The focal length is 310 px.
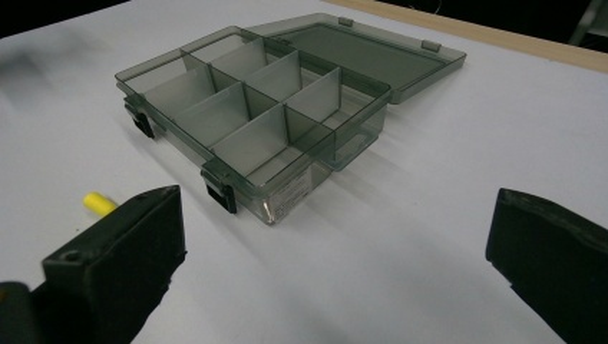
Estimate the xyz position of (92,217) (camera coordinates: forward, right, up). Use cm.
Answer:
(21.9, -14.9, -3.2)

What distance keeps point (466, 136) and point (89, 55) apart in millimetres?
453

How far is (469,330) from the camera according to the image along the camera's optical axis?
15.3cm

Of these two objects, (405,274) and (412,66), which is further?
(412,66)

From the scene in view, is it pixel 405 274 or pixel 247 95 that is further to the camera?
pixel 247 95

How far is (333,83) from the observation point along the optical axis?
0.25m

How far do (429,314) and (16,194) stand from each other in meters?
0.30

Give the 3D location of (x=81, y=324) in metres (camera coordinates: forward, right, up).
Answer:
(0.056, -0.040, -0.028)

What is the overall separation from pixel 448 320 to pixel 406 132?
14.5 centimetres

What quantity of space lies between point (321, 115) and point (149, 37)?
0.31m

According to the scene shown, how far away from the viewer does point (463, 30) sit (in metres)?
0.37

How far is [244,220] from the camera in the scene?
0.21 meters

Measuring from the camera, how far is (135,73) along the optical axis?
277 millimetres

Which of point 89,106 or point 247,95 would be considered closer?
point 247,95

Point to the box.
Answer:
(251,115)

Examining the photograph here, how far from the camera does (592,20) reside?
1.08 meters

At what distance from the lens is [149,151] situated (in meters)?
0.26

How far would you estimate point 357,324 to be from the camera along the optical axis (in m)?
0.16
